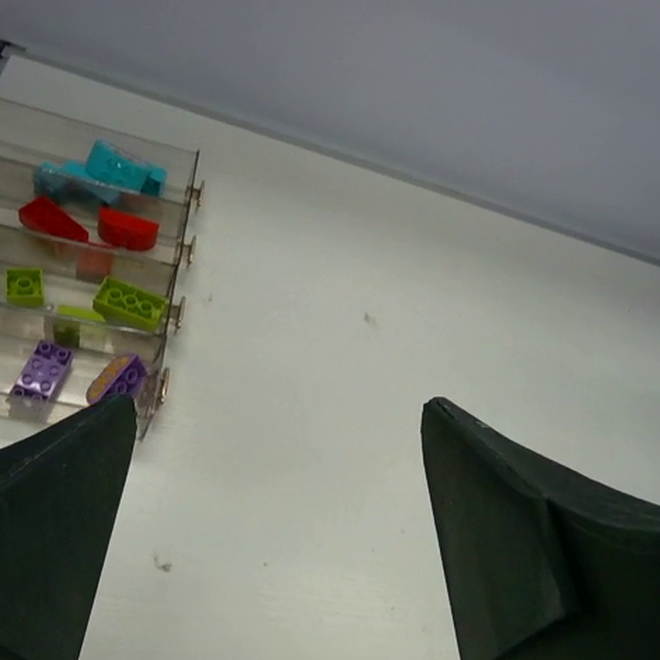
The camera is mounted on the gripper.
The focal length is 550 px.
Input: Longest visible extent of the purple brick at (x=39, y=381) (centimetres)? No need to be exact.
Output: 5 centimetres.
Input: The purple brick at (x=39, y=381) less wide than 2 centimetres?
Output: No.
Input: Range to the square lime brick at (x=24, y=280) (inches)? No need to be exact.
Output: 20 inches.
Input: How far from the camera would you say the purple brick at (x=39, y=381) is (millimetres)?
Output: 473 millimetres.
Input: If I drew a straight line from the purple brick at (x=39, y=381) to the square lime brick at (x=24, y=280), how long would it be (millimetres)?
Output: 108 millimetres.
